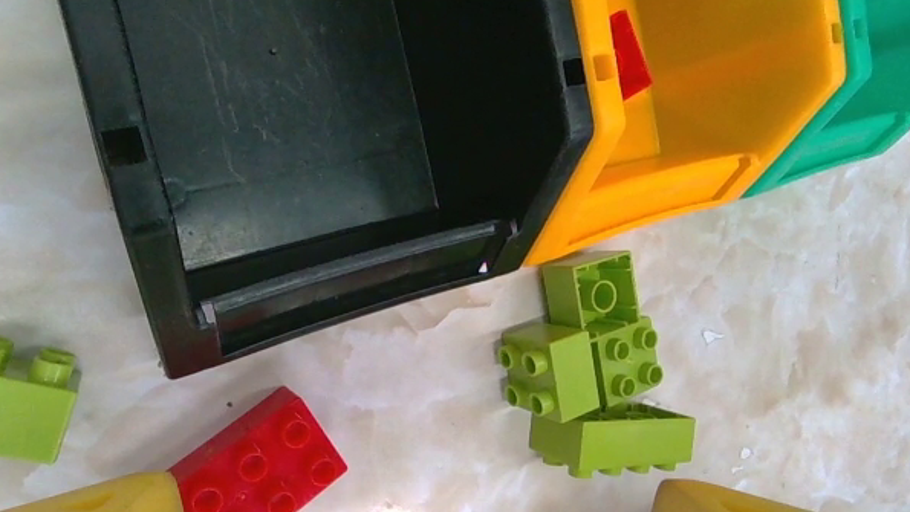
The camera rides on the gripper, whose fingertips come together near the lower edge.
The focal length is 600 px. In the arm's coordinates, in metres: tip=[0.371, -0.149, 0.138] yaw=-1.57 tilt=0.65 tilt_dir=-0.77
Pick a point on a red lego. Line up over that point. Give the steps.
Red lego: pixel (271, 462)
Where the gripper would land: (243, 387)
Offset right in the image: about 0.004 m
Offset up in the image: about -0.022 m
Image right, in the arm's axes = (cos(yaw), sin(yaw)) = (cos(-1.57), sin(-1.57)) = (0.001, -1.000)
Image up, in the arm's axes = (-sin(yaw), cos(yaw)) = (1.000, 0.001)
Move = offset right * image right + offset up * image up = 0.004 * (0.001, -1.000) + (-0.022) * (1.000, 0.001) = (-0.022, -0.004) m
New position = tip + move = (0.371, -0.149) + (-0.022, -0.004) = (0.349, -0.153) m
Length of the move = sqrt((-0.022)^2 + (-0.004)^2) = 0.022 m
Lined up before the move (within 0.02 m)? 0.022 >= 0.02, so no
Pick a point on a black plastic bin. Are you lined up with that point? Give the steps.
Black plastic bin: pixel (338, 103)
Where the gripper would land: (243, 387)
Offset right in the image: about 0.030 m
Offset up in the image: about 0.098 m
Image right, in the arm's axes = (cos(yaw), sin(yaw)) = (cos(-1.57), sin(-1.57)) = (0.001, -1.000)
Image up, in the arm's axes = (-sin(yaw), cos(yaw)) = (1.000, 0.001)
Move = offset right * image right + offset up * image up = 0.030 * (0.001, -1.000) + 0.098 * (1.000, 0.001) = (0.098, -0.030) m
New position = tip + move = (0.371, -0.149) + (0.098, -0.030) = (0.469, -0.179) m
Length of the move = sqrt(0.098^2 + (-0.030)^2) = 0.102 m
Lined up (within 0.02 m)? 0.102 >= 0.02, so no
